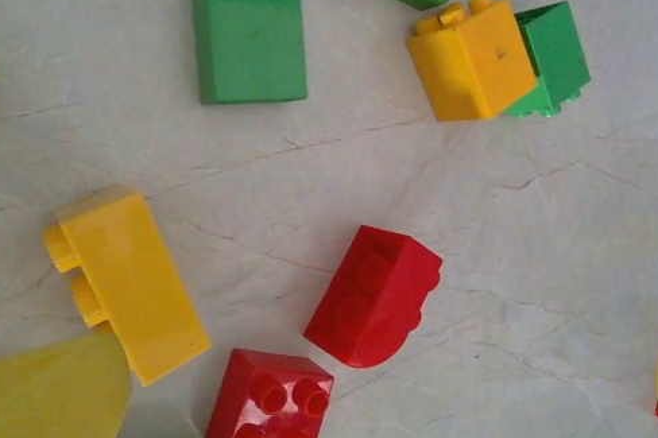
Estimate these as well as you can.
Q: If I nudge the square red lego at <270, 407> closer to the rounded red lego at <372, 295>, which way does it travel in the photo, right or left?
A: Right.
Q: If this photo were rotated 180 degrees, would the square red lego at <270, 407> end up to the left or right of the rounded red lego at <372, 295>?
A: Right.
